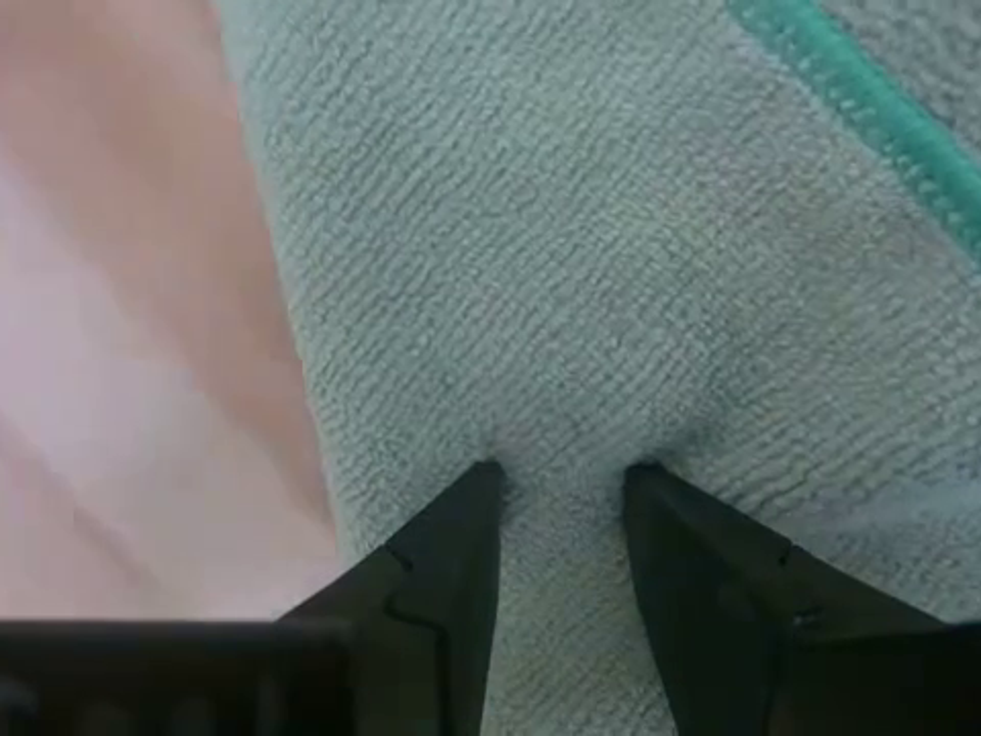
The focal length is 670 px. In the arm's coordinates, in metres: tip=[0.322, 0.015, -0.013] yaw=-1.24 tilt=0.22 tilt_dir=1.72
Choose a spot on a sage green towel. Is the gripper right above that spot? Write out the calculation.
Sage green towel: at (558, 442)
Where the gripper would land: (565, 486)
Offset right in the picture ≈ -0.001 m
Offset up in the picture ≈ 0.009 m
Picture right, in the arm's axes = (cos(yaw), sin(yaw)) = (cos(-1.24), sin(-1.24)) = (0.325, -0.946)
Picture up, in the arm's axes = (-sin(yaw), cos(yaw)) = (0.946, 0.325)
Move = offset right · picture right + offset up · picture up = -0.001 · (0.325, -0.946) + 0.009 · (0.946, 0.325) = (0.008, 0.004) m
Target = tip + move = (0.322, 0.015) + (0.008, 0.004) = (0.330, 0.019) m
Length of the move = √(0.008² + 0.004²) = 0.009 m
Lined up (within 0.02 m)? 0.009 < 0.02, so yes
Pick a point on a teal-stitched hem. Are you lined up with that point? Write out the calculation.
Teal-stitched hem: at (926, 174)
Where the gripper would land: (565, 486)
Offset right in the picture ≈ 0.045 m
Offset up in the picture ≈ 0.049 m
Picture right, in the arm's axes = (cos(yaw), sin(yaw)) = (cos(-1.24), sin(-1.24)) = (0.325, -0.946)
Picture up, in the arm's axes = (-sin(yaw), cos(yaw)) = (0.946, 0.325)
Move = offset right · picture right + offset up · picture up = 0.045 · (0.325, -0.946) + 0.049 · (0.946, 0.325) = (0.061, -0.027) m
Target = tip + move = (0.322, 0.015) + (0.061, -0.027) = (0.383, -0.012) m
Length of the move = √(0.061² + (-0.027)²) = 0.067 m
Lined up (within 0.02 m)? 0.067 ≥ 0.02, so no
